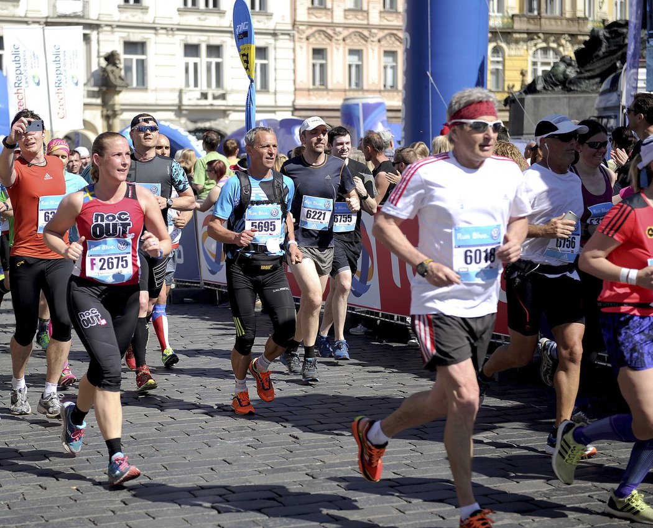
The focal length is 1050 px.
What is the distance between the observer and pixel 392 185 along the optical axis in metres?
10.3

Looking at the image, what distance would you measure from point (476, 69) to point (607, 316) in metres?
10.3

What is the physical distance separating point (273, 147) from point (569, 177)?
218 centimetres

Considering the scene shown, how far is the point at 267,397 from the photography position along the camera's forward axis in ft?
24.9

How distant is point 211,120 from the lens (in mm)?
46281

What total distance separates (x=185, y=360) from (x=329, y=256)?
176 cm

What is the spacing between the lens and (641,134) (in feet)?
22.1

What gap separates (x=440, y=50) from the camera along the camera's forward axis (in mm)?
14500

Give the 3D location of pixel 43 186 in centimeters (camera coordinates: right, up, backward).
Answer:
(-205, 56, -758)

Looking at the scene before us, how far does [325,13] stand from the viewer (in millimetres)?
49594

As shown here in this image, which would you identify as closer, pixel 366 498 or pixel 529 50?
pixel 366 498

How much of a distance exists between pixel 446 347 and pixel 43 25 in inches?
1611

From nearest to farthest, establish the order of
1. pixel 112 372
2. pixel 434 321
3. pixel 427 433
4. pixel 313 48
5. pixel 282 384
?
pixel 434 321 < pixel 112 372 < pixel 427 433 < pixel 282 384 < pixel 313 48

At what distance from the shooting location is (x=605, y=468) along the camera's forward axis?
18.8 feet

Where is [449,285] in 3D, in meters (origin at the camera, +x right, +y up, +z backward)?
(0.54, -0.09, -4.59)

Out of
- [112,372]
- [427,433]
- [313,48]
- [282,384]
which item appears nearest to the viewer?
[112,372]

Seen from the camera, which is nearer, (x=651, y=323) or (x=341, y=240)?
(x=651, y=323)

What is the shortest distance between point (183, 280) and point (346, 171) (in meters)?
6.63

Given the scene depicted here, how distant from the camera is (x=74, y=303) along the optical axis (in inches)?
226

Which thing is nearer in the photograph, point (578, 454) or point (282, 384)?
point (578, 454)

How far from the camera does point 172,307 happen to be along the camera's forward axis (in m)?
14.3

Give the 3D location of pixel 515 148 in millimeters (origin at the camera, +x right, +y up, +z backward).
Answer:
(1469, 895, -8133)

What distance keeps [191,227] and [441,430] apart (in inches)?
356
